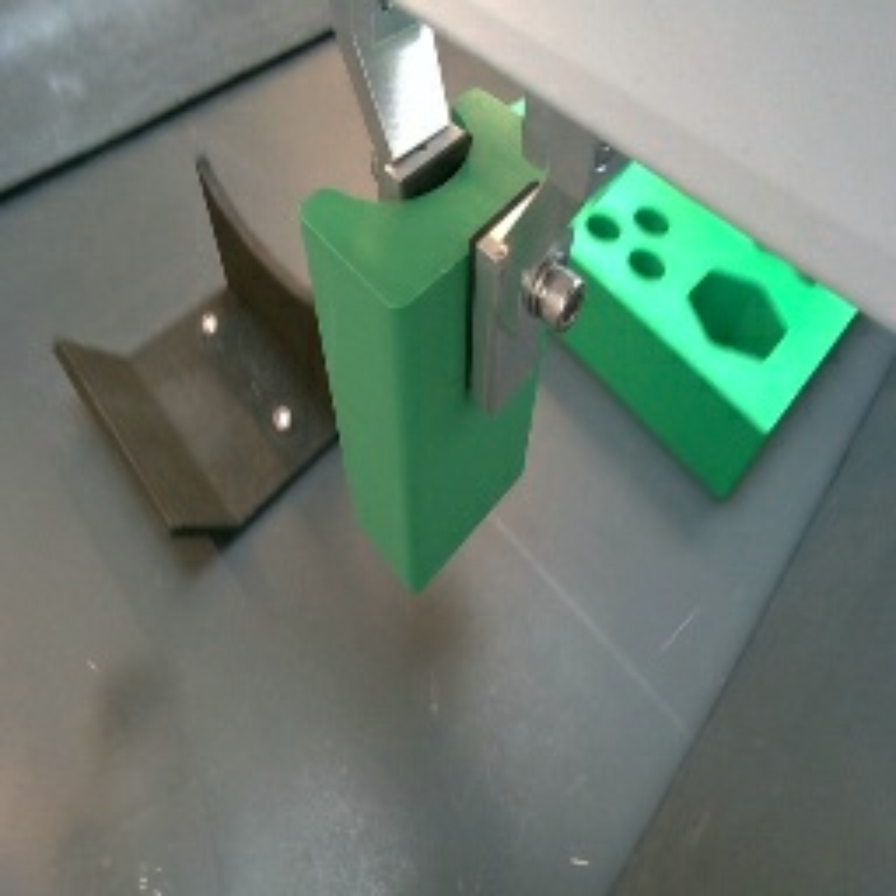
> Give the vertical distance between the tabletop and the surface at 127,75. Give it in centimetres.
It's 2.5 cm up.
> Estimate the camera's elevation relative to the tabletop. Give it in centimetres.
It's 25.3 cm up.
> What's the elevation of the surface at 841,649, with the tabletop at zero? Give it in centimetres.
Its height is 3.6 cm.
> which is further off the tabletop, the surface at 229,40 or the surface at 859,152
It's the surface at 859,152.
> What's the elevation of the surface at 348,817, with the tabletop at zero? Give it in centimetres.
Its height is 0.0 cm.
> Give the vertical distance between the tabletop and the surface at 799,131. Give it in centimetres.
It's 22.2 cm up.
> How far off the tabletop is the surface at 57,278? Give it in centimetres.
It's 0.0 cm up.
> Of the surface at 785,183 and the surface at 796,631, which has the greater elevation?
It's the surface at 785,183.
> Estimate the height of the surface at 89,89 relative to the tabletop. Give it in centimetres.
It's 2.6 cm up.
